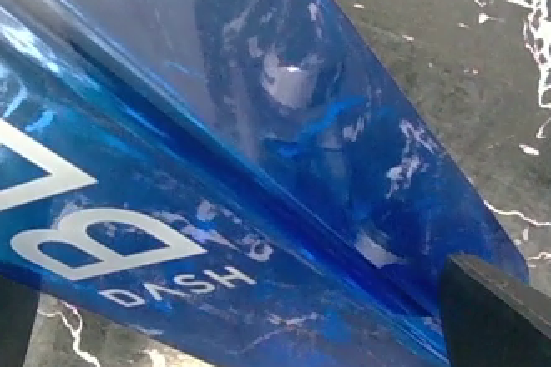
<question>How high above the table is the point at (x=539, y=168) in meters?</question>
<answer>About 0.000 m.</answer>
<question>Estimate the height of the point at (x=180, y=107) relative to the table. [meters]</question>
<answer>About 0.176 m.</answer>
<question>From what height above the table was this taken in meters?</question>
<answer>About 0.264 m.</answer>
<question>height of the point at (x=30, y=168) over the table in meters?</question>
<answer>About 0.165 m.</answer>
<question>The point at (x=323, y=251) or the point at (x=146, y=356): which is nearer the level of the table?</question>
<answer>The point at (x=146, y=356).</answer>
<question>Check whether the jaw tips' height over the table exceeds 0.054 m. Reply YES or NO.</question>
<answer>YES.</answer>
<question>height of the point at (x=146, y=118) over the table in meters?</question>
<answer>About 0.176 m.</answer>
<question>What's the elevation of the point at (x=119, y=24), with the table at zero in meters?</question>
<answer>About 0.182 m.</answer>
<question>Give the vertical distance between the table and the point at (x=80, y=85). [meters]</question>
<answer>About 0.181 m.</answer>
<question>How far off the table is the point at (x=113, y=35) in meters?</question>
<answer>About 0.183 m.</answer>
